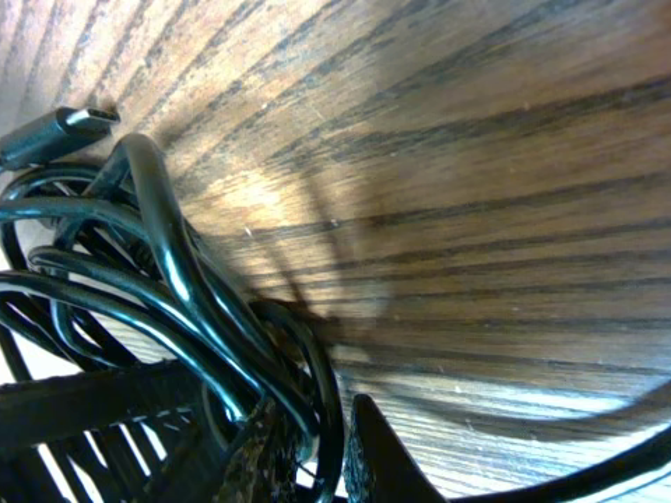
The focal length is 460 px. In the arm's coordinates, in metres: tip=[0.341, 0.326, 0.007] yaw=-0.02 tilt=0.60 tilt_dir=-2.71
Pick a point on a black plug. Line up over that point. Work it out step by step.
Black plug: at (69, 127)
Where the gripper would land: (334, 403)
Offset right in the image: about -0.076 m
Offset up in the image: about 0.042 m
Image right, in the arm's axes = (cos(yaw), sin(yaw)) = (cos(-0.02), sin(-0.02)) = (1.000, -0.020)
Image up, in the arm's axes = (-sin(yaw), cos(yaw)) = (0.020, 1.000)
Move = offset right * image right + offset up * image up = -0.076 * (1.000, -0.020) + 0.042 * (0.020, 1.000) = (-0.075, 0.044) m
New position = tip + move = (0.341, 0.326) + (-0.075, 0.044) = (0.266, 0.370) m
Distance to move = sqrt((-0.075)^2 + 0.044^2) = 0.087 m
Lined up before moving (within 0.02 m)? 0.087 >= 0.02, so no
